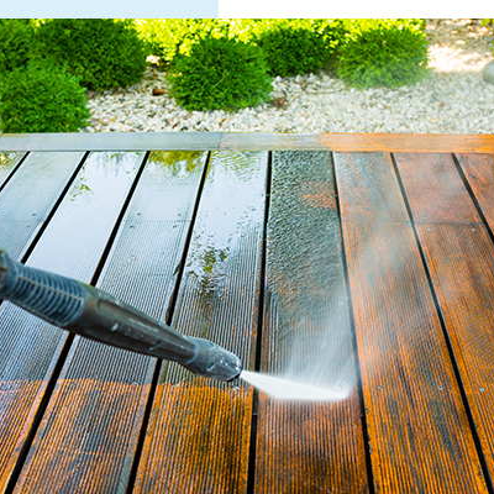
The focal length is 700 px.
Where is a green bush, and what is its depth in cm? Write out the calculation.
Pixel: (93, 50)
Edge pixels: (35, 36), (146, 64)
Span in the image = sqrt((146 - 35)^2 + (64 - 36)^2) = 114 px
Physical span ≈ 60.4 cm
Depth = focal length * physical span / span in the image = 700 * 60.4 / 114 = 370.9 cm
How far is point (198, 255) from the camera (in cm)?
193.7
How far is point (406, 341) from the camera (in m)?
1.700
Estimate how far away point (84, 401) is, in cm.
157.9
